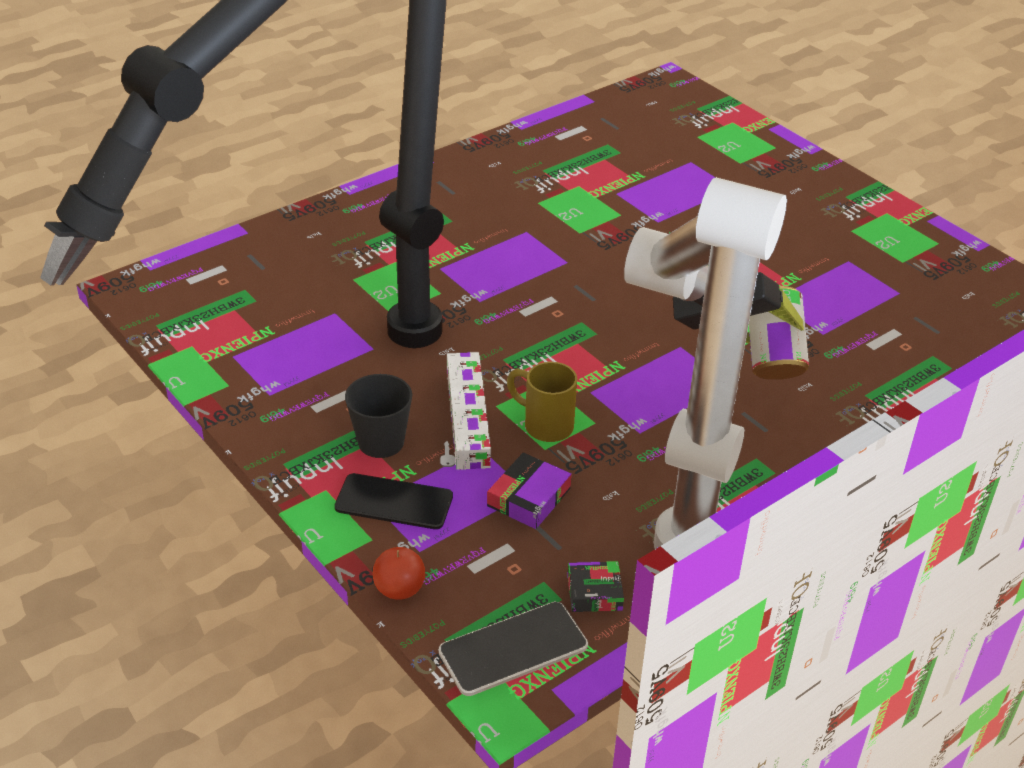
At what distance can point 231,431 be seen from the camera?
73.78 inches

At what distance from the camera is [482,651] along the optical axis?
1591 millimetres

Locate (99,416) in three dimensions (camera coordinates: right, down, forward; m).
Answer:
(-0.914, 0.072, 3.082)

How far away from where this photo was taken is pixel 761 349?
183.9 cm

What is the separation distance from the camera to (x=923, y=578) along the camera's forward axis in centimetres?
142.3

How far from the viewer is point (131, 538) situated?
2808 millimetres

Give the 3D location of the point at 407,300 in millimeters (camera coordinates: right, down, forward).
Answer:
(-149, -119, 1977)

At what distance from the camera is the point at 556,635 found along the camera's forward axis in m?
1.61

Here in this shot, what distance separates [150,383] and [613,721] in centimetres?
135.4

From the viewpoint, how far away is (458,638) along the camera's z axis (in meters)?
1.60

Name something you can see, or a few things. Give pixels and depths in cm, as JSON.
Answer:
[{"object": "cup", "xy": [379, 402], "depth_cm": 186.3}]

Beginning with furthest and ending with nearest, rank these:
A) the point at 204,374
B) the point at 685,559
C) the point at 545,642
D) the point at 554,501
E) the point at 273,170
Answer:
the point at 273,170 > the point at 204,374 > the point at 554,501 > the point at 545,642 > the point at 685,559

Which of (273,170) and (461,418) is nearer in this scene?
(461,418)

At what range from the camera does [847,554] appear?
126.4 cm

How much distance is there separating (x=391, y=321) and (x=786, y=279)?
2.051 feet

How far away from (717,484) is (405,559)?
1.236ft

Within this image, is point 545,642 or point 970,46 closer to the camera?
point 545,642

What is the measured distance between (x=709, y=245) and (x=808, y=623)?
407mm
